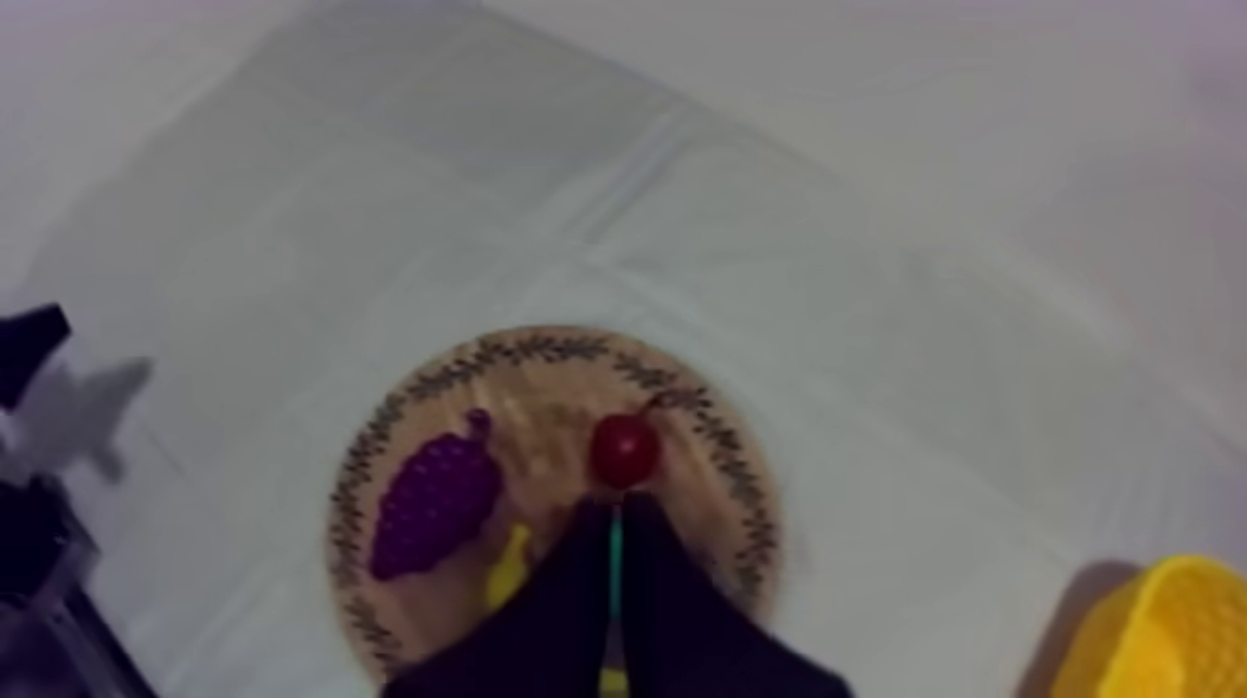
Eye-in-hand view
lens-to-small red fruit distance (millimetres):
448
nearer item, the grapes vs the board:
grapes
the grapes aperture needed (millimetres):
63
